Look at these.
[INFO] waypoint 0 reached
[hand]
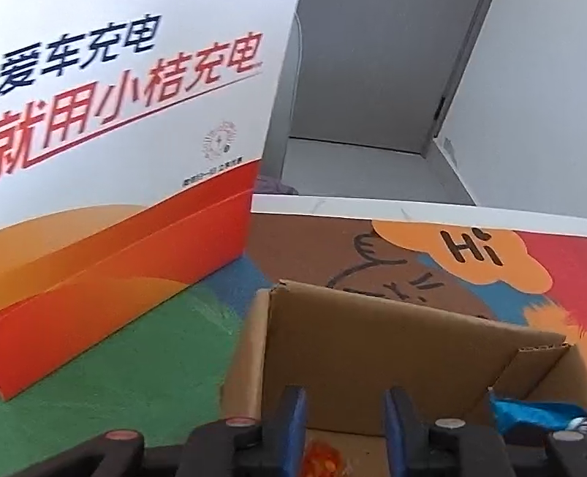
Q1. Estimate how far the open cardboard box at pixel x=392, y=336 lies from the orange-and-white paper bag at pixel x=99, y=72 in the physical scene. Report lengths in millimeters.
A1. 166mm.

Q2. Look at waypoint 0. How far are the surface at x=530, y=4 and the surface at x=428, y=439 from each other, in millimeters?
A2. 1768mm.

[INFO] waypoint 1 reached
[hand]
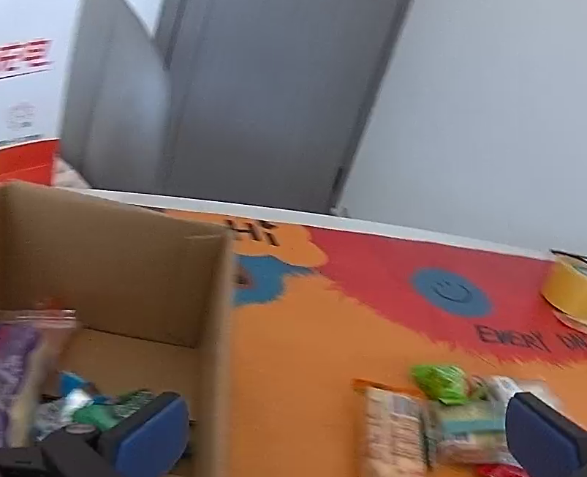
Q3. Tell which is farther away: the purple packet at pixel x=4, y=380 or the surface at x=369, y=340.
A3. The surface at x=369, y=340.

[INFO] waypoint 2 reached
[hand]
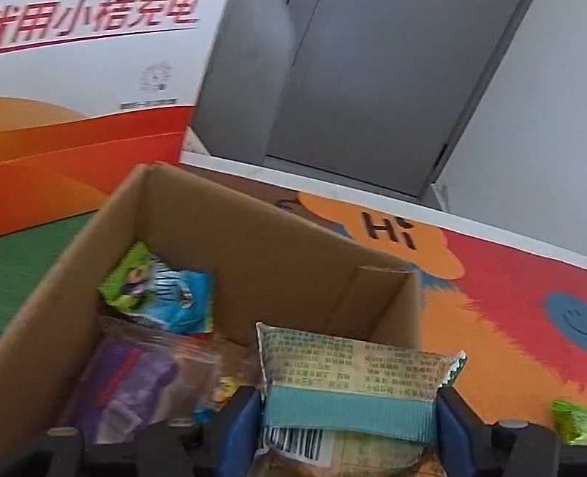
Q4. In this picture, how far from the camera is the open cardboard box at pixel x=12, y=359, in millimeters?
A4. 165mm.

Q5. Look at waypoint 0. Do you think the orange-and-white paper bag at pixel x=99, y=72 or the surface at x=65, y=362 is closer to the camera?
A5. The orange-and-white paper bag at pixel x=99, y=72.

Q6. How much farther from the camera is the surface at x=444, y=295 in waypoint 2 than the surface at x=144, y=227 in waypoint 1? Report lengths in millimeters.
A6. 130mm.

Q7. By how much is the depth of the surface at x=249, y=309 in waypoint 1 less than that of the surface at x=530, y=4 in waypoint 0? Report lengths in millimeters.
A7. 1071mm.

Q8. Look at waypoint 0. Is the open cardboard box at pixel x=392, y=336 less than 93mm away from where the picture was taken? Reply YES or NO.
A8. NO.

